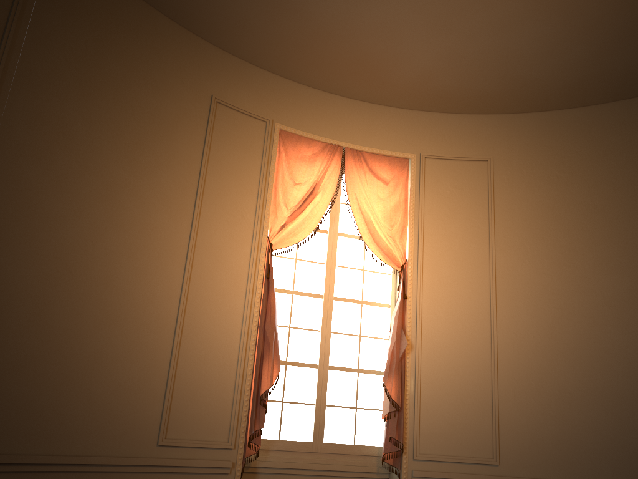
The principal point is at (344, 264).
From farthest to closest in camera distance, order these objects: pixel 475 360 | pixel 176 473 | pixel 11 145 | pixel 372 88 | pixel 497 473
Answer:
pixel 372 88, pixel 475 360, pixel 497 473, pixel 176 473, pixel 11 145

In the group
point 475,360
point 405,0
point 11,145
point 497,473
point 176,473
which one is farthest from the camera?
point 475,360

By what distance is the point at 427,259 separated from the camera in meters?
5.06

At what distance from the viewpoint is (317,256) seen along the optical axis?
5.06 m

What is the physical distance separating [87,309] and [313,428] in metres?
2.04

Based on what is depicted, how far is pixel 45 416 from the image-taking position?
3333mm

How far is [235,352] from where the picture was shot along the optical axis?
4306 mm

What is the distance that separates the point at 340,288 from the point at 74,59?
108 inches

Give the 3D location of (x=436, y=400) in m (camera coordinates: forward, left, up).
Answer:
(4.69, -0.78, -1.14)

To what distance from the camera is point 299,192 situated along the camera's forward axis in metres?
4.93

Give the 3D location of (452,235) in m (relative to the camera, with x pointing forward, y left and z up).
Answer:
(5.14, -1.01, 0.27)

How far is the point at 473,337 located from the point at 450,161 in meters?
1.72

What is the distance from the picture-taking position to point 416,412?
4.62 m

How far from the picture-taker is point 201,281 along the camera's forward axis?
4.27 m

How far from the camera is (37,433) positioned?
3.29 m

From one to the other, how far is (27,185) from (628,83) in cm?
487

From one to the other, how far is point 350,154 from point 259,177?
3.12 feet

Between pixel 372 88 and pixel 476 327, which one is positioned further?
pixel 372 88

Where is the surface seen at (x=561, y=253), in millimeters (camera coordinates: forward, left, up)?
(4938, -1935, 103)

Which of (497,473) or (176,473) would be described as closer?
(176,473)

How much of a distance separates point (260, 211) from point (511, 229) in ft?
7.54

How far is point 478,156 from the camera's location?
17.6 feet

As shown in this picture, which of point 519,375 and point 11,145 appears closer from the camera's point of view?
point 11,145
